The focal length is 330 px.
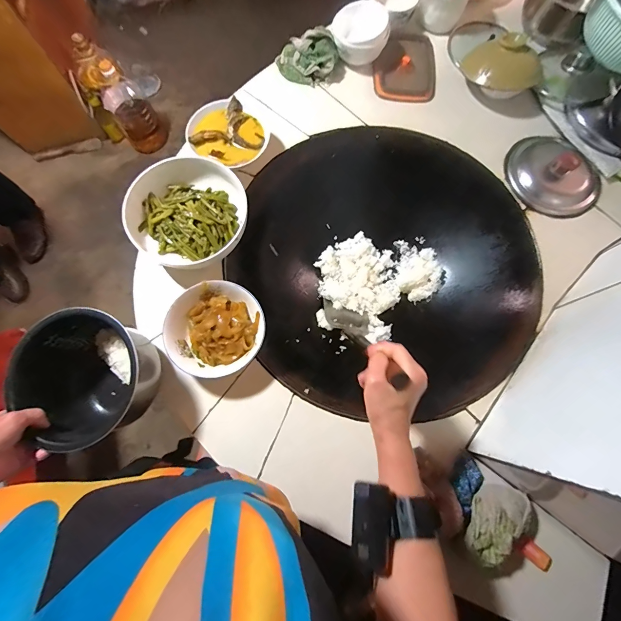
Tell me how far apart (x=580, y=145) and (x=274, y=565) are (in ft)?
2.961

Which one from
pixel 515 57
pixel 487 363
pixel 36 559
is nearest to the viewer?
pixel 36 559

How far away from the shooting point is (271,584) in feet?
0.597

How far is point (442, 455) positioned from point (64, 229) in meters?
1.722

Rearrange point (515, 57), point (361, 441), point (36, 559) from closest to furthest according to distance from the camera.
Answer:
point (36, 559) → point (361, 441) → point (515, 57)

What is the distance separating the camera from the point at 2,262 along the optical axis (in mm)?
1331

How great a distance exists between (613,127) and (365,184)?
478mm

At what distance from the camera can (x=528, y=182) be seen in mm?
675

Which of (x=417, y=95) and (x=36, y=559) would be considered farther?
(x=417, y=95)

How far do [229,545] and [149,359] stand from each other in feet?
1.302

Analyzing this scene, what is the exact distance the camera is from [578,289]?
606 mm

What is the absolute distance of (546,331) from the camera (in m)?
0.574

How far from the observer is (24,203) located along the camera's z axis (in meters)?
1.420

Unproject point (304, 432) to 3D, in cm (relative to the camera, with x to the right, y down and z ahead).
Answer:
(-0.9, 19.5, 53.3)

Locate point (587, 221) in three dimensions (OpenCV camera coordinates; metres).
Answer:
(0.539, -0.174, 0.649)

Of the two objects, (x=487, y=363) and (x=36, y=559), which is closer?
(x=36, y=559)

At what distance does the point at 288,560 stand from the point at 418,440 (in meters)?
0.383

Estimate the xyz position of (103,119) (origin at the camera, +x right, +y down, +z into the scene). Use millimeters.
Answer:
(-923, -849, 1485)

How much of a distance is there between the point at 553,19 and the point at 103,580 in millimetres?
1116

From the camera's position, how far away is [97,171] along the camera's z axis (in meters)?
1.561

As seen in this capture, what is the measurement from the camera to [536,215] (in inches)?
26.00

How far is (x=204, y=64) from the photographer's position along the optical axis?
5.531 feet

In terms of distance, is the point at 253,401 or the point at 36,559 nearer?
the point at 36,559
